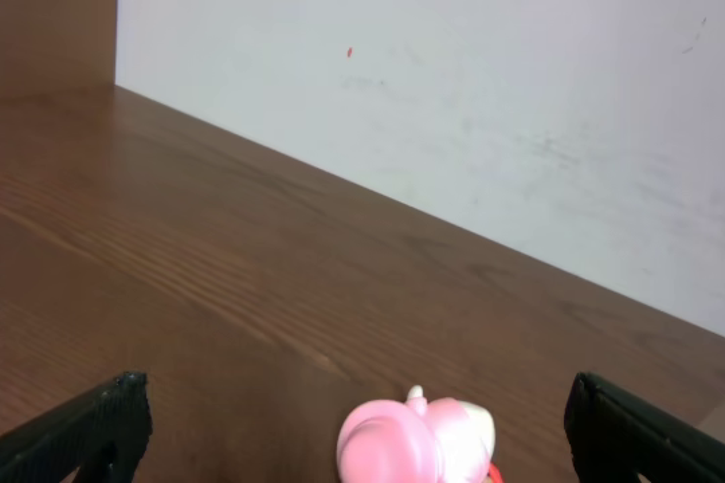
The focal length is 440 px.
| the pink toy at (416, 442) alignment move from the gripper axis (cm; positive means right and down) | +3, +12 |
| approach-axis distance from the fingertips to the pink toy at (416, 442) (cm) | 8 |
